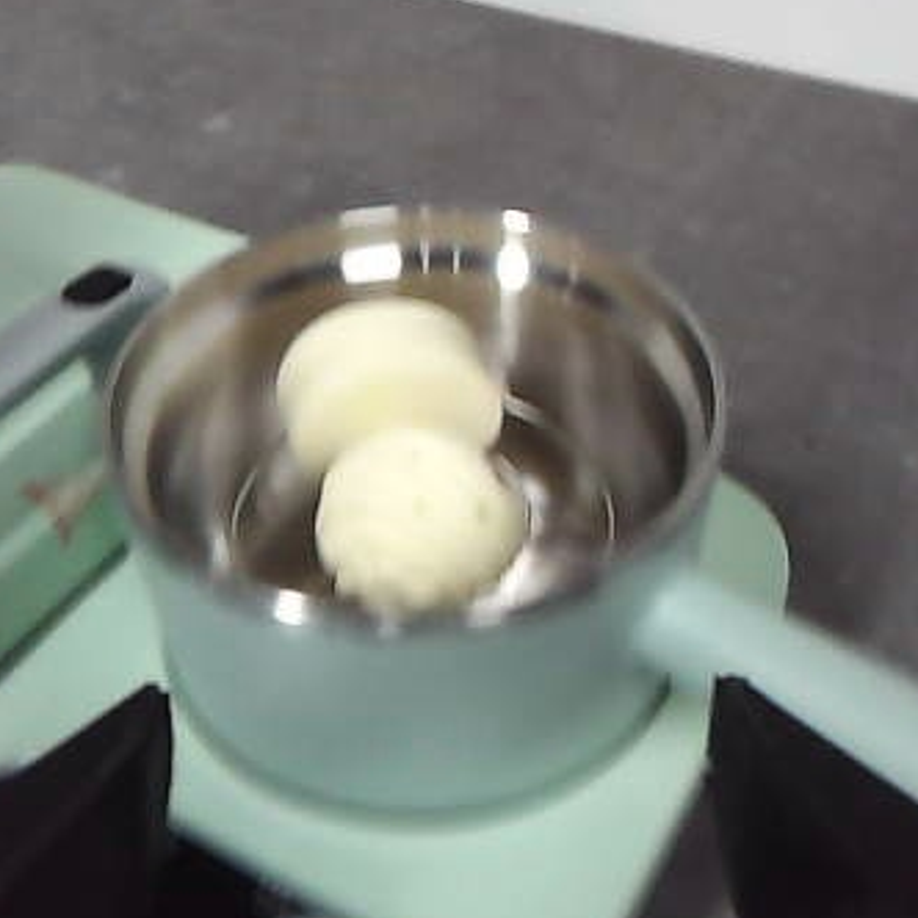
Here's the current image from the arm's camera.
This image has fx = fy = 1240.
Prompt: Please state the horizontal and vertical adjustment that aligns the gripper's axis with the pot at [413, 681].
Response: Left: 5 mm; down: 79 mm.

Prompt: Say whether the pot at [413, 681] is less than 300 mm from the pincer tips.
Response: Yes.

